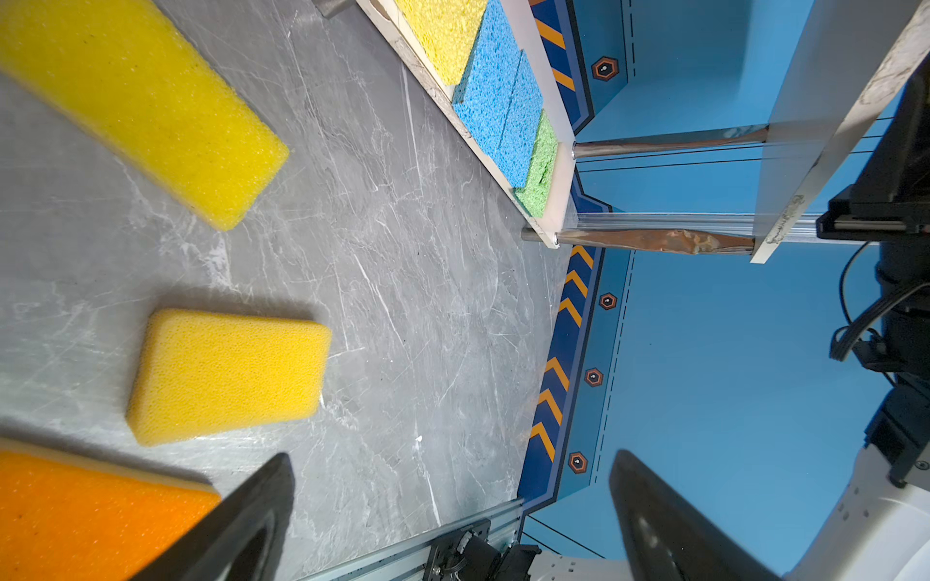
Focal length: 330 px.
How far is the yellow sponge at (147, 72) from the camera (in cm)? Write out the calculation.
Actual size ≈ 6.9 cm
Opposite edges: (99, 139), (178, 31)
Size in pixels = √((178 - 99)² + (139 - 31)²) = 134 px
Distance = focal length · actual size / size in pixels = 330 · 6.9 / 134 = 17.0 cm
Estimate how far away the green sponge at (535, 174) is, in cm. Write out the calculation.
Actual size ≈ 12.1 cm
Opposite edges: (526, 210), (549, 122)
Size in pixels = √((549 - 526)² + (210 - 122)²) = 91 px
Distance = focal length · actual size / size in pixels = 330 · 12.1 / 91 = 43.9 cm
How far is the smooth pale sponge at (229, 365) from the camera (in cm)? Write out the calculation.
Actual size ≈ 7.2 cm
Opposite edges: (224, 430), (234, 315)
Size in pixels = √((234 - 224)² + (430 - 315)²) = 115 px
Distance = focal length · actual size / size in pixels = 330 · 7.2 / 115 = 20.7 cm
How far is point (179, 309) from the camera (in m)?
0.209
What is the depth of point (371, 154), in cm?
31.5
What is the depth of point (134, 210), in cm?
18.7
